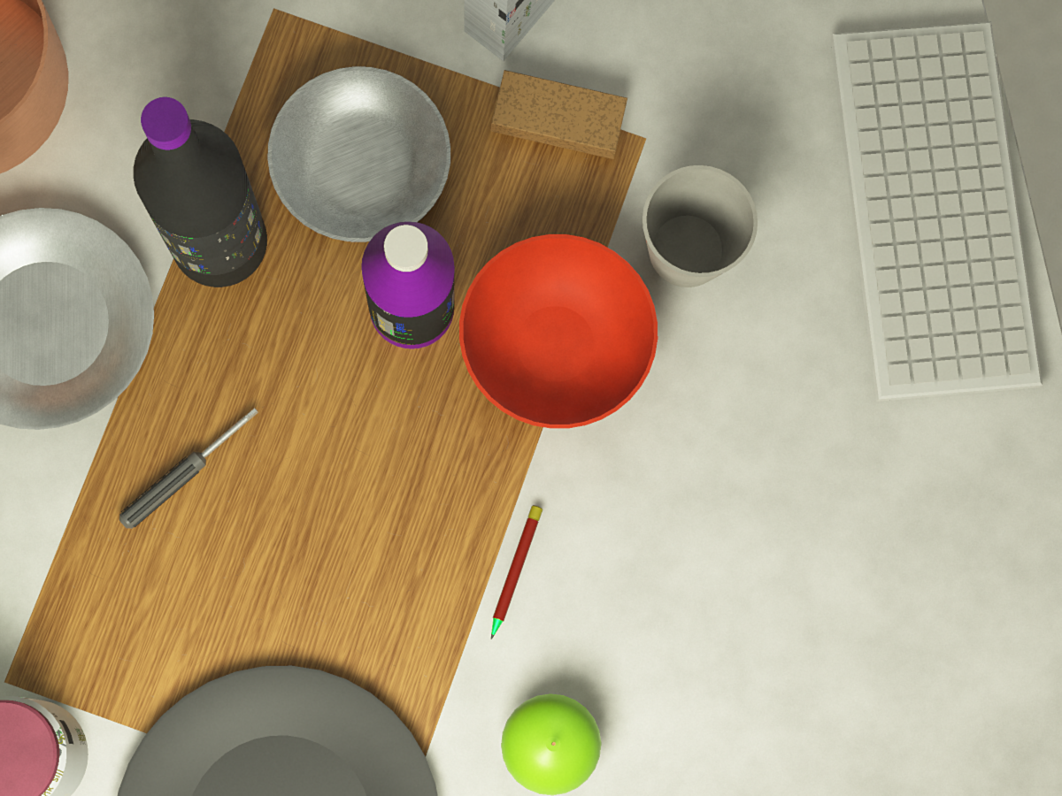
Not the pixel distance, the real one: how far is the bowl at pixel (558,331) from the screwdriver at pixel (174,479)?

0.32 m

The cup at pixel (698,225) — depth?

1.59 m

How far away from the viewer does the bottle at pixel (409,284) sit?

1.42 m

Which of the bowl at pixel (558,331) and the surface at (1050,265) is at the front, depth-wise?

the bowl at pixel (558,331)

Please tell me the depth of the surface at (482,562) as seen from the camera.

1.54 m

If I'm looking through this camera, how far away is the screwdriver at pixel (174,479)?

1.53 m

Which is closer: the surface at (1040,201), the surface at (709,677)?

the surface at (709,677)

